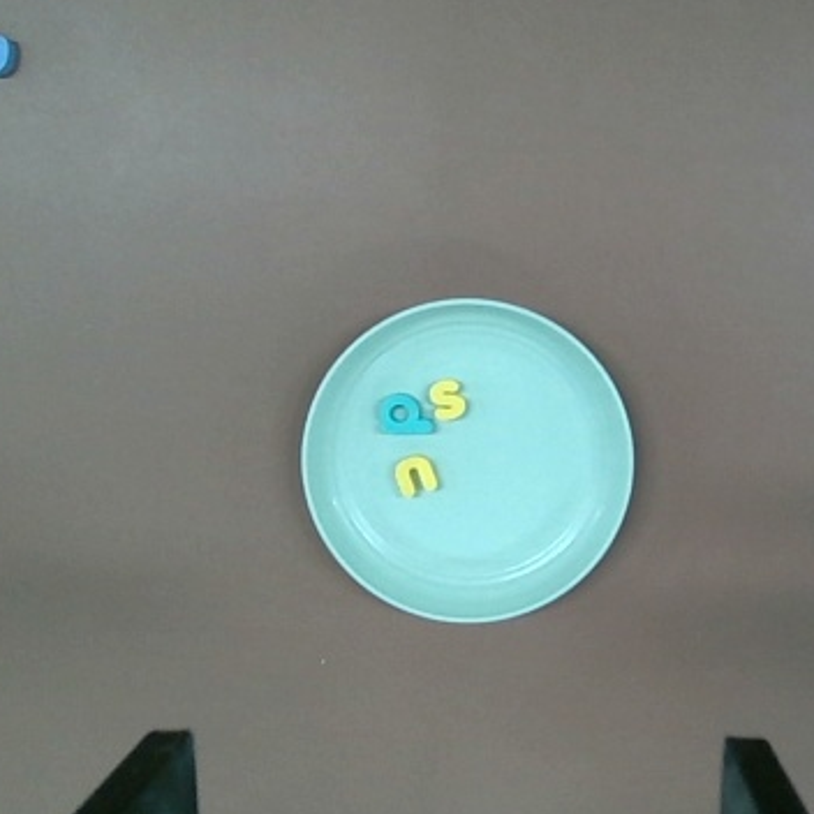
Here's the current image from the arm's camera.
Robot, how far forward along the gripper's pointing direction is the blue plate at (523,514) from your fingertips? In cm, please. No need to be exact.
40 cm

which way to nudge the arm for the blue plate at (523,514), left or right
right

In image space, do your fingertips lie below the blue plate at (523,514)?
yes

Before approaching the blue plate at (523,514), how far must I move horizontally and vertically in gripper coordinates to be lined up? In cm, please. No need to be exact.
1 cm right, 4 cm down

